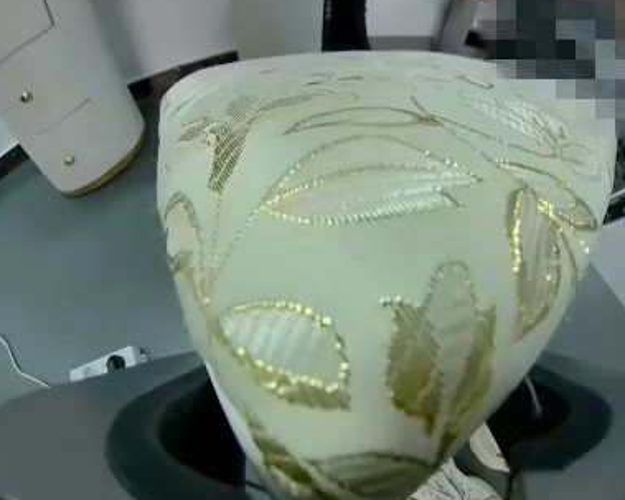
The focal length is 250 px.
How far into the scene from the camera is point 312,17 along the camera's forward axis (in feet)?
1.546

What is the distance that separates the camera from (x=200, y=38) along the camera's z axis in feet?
1.488

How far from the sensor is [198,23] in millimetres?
420

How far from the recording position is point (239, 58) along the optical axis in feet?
1.727

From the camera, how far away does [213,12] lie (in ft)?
1.330

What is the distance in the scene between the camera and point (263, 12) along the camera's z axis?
436 mm

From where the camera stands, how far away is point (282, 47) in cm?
52.7

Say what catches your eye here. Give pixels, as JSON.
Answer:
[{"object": "white dressing table", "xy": [53, 53]}]
